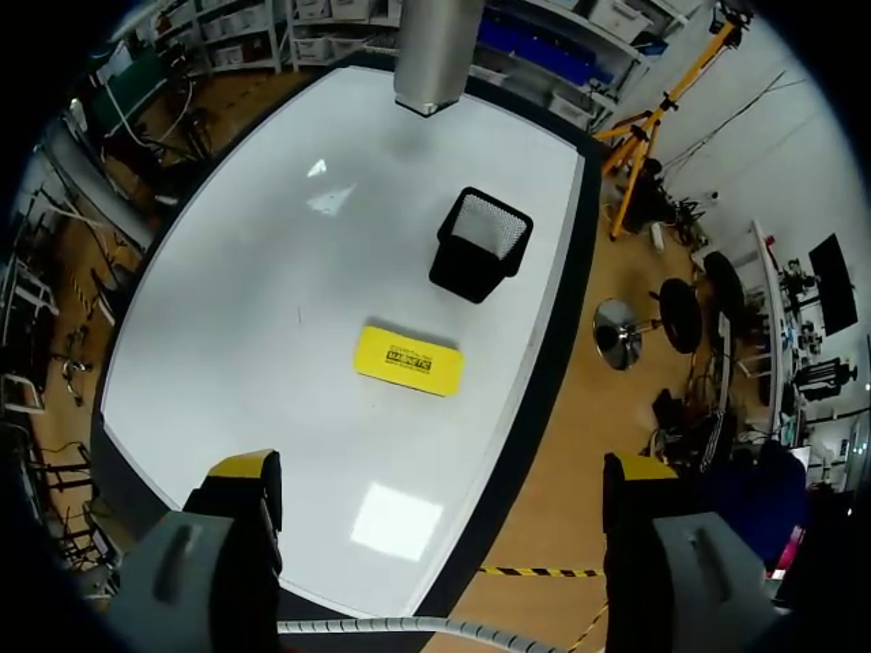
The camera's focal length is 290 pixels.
[request] What does the eraser measure lengthwise? [cm] Format: JSON
[reply] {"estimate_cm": 10.9}
[request] What does the eraser measure across? [cm] Format: JSON
[reply] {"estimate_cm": 4.8}
[request] How far from the camera would you say the eraser is? [cm] Format: JSON
[reply] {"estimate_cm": 28.5}
